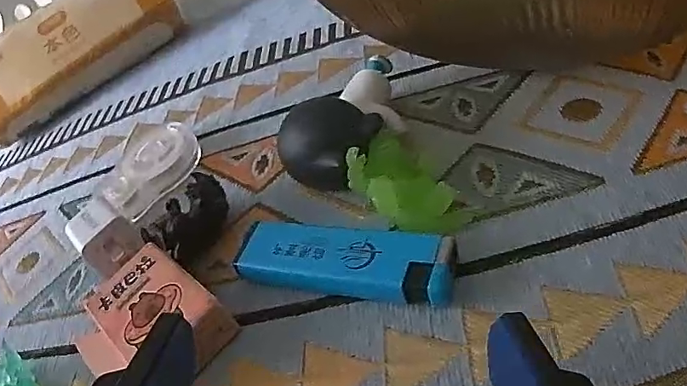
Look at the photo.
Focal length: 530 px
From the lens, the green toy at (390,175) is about 187 mm away.
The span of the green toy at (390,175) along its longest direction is 43 mm.
